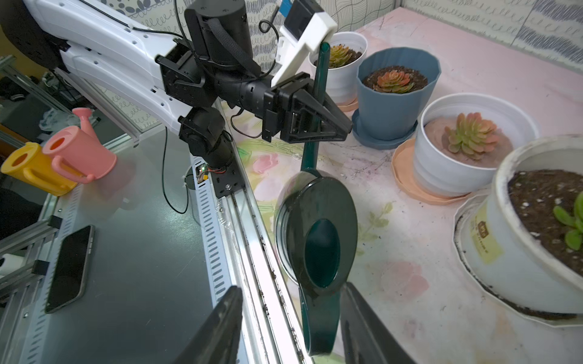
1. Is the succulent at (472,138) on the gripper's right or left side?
right
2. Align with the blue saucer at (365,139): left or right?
right
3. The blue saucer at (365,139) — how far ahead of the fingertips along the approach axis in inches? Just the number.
14.7
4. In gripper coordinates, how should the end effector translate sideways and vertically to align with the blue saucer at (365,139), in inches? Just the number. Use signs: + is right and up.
6.5, -1.6
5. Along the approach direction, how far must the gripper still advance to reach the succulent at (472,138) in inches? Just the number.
8.2
